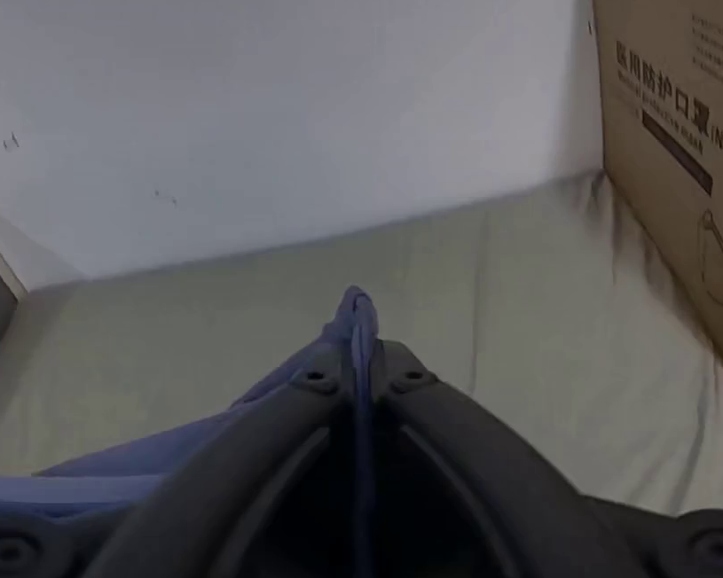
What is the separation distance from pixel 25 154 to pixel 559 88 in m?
1.152

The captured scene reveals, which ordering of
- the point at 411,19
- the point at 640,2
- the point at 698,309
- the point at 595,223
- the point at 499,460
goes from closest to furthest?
the point at 499,460 < the point at 640,2 < the point at 698,309 < the point at 411,19 < the point at 595,223

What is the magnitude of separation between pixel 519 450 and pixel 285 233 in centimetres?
102.3

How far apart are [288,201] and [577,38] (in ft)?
2.143

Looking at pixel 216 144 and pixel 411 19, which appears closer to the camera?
pixel 411 19

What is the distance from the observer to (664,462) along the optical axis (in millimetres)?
538

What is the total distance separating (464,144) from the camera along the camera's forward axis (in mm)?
929

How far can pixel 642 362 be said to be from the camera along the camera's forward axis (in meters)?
0.644

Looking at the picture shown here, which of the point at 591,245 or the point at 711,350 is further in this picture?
the point at 591,245

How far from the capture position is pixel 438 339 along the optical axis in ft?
2.580

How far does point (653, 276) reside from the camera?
73.8 cm

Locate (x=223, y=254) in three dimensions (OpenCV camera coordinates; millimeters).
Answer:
(-306, -68, 1105)

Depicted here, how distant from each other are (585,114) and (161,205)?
2.966ft

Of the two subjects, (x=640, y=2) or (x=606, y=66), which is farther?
(x=606, y=66)

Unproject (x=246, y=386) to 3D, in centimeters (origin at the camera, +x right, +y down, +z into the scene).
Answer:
(-18.5, 16.4, 81.6)

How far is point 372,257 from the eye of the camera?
97.0 centimetres

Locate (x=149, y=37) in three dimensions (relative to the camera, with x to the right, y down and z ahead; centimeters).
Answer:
(-39.2, -43.5, 77.7)

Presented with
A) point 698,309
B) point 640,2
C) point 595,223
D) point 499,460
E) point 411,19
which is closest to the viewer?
point 499,460

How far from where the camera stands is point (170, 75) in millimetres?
831

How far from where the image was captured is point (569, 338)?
71.5 centimetres

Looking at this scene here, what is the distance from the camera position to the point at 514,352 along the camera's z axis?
730 millimetres

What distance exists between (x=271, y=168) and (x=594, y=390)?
703mm

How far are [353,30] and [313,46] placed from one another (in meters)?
0.077
